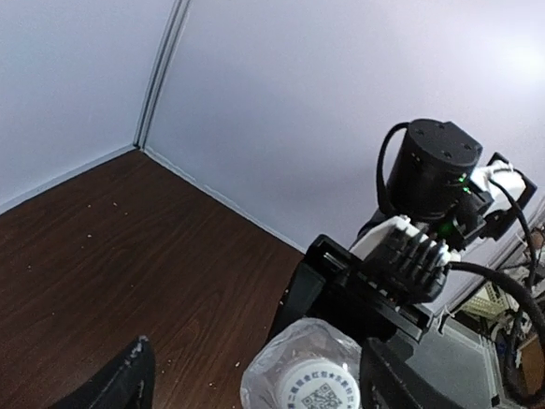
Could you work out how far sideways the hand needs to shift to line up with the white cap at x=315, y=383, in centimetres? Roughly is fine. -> right 2cm
